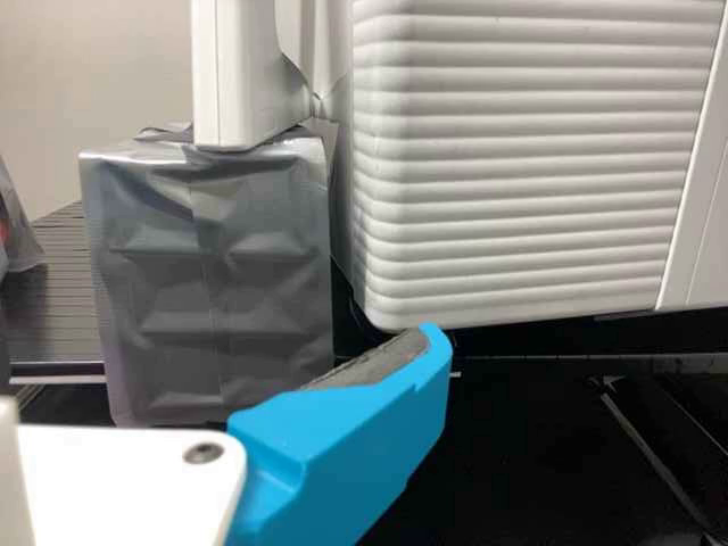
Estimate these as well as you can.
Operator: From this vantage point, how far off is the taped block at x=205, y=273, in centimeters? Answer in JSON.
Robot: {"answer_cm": 20.0}
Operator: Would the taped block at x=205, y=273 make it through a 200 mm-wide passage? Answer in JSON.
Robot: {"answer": true}
